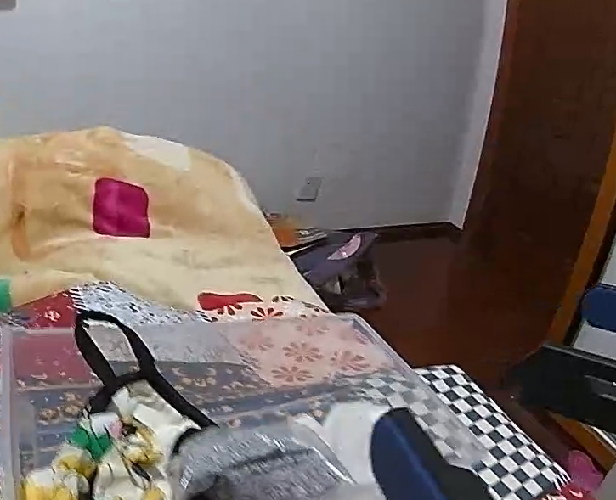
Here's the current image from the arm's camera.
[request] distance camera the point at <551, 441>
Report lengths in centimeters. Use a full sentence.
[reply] Looking through the camera, the point at <551, 441> is about 125.4 centimeters away.
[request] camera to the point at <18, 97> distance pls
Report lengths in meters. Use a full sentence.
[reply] Measured from the camera, the point at <18, 97> is 1.257 meters away.
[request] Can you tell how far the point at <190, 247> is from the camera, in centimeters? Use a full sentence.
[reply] The point at <190, 247> has a depth from the camera of 72.0 centimeters.
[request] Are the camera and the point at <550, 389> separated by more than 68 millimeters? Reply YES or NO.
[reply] YES
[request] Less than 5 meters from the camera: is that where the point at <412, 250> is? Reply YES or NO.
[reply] YES
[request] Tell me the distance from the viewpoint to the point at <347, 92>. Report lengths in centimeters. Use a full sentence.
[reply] In this image, the depth of the point at <347, 92> is roughly 186.6 centimeters.
